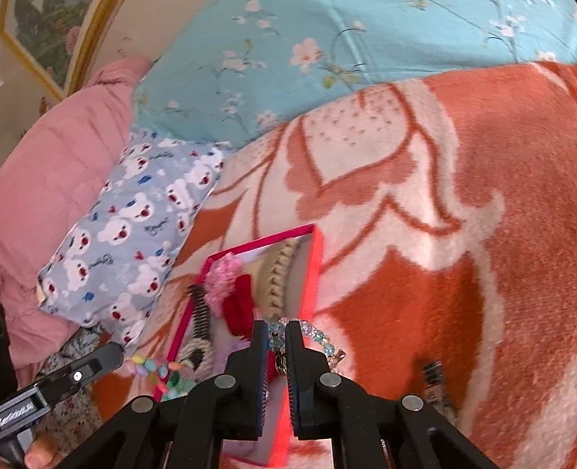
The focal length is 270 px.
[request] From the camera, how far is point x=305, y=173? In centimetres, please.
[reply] 45.6 cm or so.
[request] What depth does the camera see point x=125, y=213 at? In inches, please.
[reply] Around 19.7 in.
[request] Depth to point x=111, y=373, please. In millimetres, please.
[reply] 439 mm.
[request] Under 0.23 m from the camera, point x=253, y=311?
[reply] no
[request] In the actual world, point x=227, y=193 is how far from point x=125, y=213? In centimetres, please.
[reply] I'd say 23.3 cm.
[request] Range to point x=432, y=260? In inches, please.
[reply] Close to 10.2 in.
